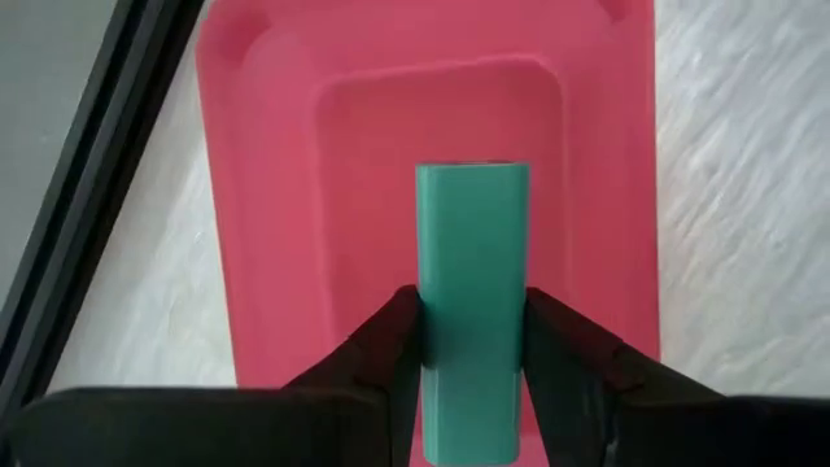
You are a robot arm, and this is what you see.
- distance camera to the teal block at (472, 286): 4 in
